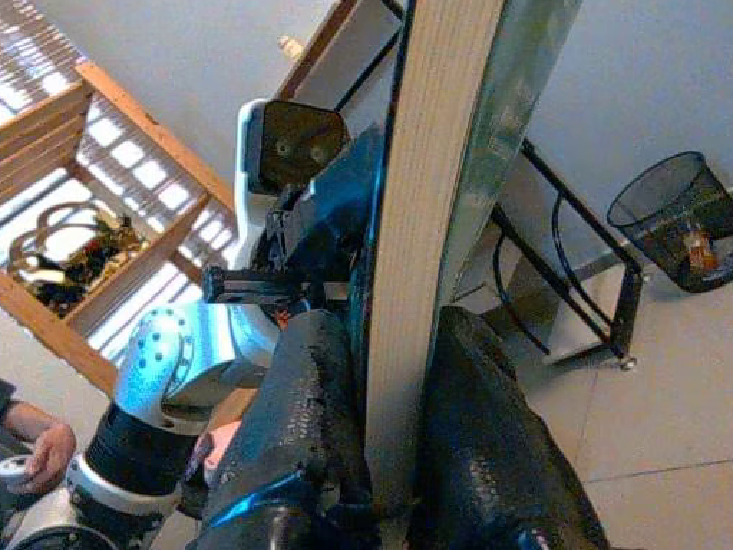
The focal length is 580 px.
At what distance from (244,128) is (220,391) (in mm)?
130

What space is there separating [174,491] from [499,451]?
306mm

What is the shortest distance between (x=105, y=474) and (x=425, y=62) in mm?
313

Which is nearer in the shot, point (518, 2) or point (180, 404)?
point (518, 2)

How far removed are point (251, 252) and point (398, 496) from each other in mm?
182

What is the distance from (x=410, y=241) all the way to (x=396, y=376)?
0.017 metres

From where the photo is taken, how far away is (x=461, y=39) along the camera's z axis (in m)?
0.061

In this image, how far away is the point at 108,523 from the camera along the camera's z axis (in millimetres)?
305

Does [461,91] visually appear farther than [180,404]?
No

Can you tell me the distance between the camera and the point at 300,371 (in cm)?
7.4

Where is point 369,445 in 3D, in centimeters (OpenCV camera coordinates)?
(0.0, 2.1, 7.1)

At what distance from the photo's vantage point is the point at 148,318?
12.01 inches

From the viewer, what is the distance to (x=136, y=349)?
298 millimetres

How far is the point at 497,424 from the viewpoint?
66 mm

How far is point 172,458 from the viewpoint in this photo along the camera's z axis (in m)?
0.311

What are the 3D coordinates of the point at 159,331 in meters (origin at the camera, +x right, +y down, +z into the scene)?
(-0.104, 0.028, 0.286)

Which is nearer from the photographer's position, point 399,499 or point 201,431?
point 399,499

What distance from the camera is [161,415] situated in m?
0.300

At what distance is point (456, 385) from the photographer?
7.1 centimetres

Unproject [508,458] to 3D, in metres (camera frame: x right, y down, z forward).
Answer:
(0.015, 0.020, 0.062)

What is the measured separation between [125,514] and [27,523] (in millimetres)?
52
